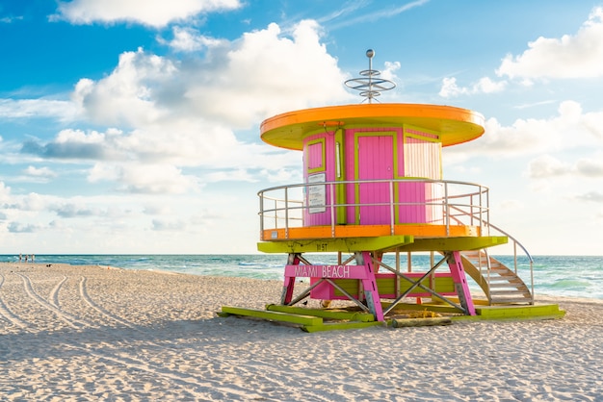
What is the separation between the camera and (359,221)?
41.8ft

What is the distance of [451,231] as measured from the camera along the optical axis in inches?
486

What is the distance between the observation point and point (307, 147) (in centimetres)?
1377

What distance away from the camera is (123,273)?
4438cm

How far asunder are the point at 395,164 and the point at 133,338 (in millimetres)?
5984

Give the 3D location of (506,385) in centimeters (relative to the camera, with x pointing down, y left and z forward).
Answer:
(213, -237, 735)

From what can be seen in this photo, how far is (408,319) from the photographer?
12.3m

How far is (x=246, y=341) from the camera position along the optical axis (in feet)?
35.7

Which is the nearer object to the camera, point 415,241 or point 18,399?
point 18,399

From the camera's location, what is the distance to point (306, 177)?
13.7 m

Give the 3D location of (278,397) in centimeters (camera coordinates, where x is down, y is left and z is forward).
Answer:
(212, 24, 684)

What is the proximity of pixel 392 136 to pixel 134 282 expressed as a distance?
21.3m

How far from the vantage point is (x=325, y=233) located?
12.3m

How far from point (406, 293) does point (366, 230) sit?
197 cm

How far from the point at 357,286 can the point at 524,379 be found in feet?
22.2

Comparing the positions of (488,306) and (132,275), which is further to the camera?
(132,275)

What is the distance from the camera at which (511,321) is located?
13453 mm

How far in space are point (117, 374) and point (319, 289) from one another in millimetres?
6422

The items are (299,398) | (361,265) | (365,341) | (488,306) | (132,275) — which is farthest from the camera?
(132,275)

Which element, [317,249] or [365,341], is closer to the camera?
[365,341]

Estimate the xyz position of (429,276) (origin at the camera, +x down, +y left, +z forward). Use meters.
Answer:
(1.65, -2.78, 13.82)

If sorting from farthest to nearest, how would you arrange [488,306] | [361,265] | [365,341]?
[488,306], [361,265], [365,341]

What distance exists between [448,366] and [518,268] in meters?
54.5
